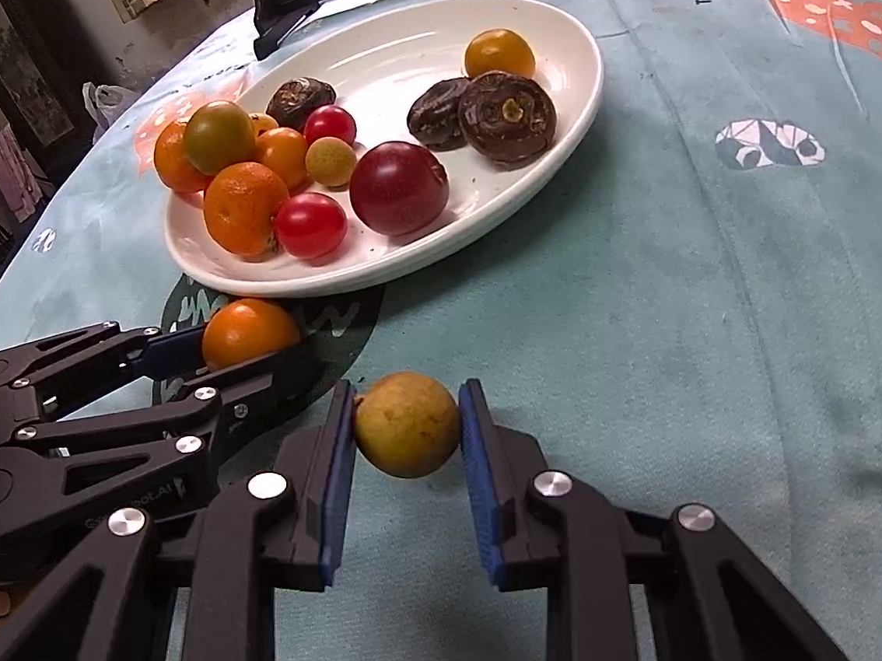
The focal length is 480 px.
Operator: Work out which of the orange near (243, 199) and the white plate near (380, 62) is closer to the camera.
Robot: The orange.
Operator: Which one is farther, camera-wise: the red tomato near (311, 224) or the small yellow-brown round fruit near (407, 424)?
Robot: The red tomato.
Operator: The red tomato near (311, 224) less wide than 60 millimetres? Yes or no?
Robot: Yes.
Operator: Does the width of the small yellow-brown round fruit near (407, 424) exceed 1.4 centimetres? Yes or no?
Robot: Yes.
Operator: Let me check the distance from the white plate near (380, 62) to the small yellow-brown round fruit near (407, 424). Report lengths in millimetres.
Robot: 288 millimetres.
